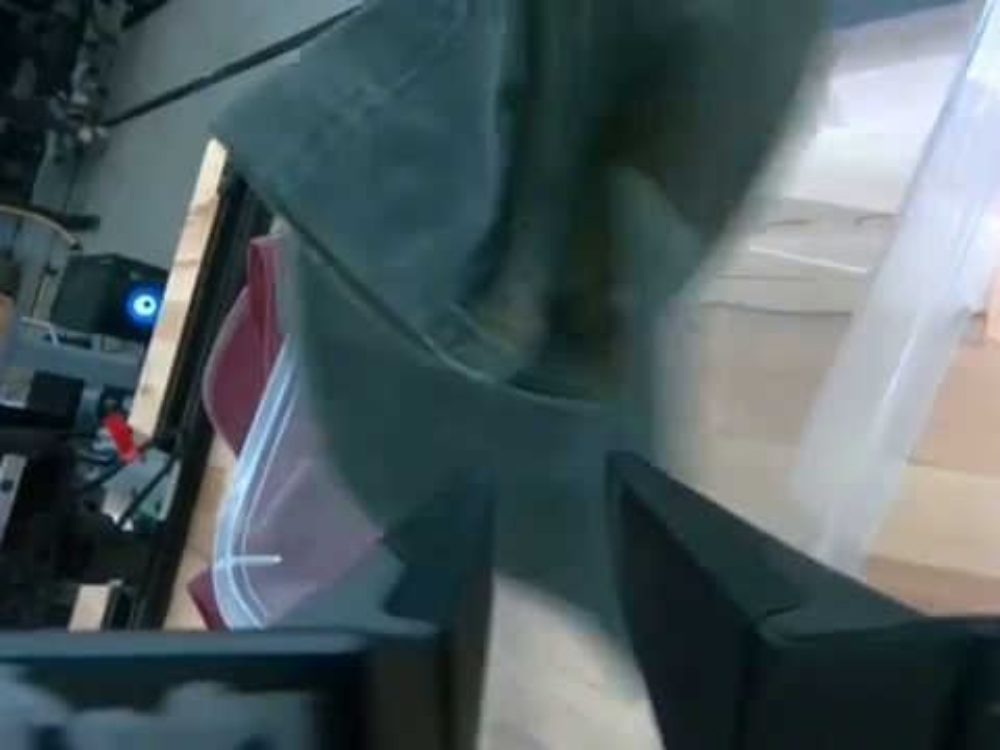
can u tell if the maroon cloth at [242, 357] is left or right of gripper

Left

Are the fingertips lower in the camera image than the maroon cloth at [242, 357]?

Yes

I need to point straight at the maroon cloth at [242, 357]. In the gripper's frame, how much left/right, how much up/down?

19.0 cm left and 10.2 cm down

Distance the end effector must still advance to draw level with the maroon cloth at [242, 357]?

Approximately 35.7 cm

